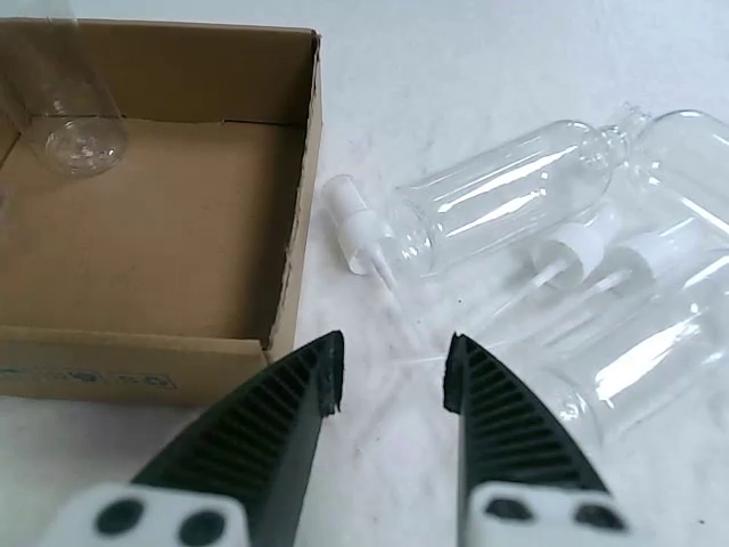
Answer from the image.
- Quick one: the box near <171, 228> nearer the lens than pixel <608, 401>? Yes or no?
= no
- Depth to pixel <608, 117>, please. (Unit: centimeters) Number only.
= 28.3
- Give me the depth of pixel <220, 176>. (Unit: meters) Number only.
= 0.251
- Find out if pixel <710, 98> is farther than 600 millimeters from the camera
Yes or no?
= no
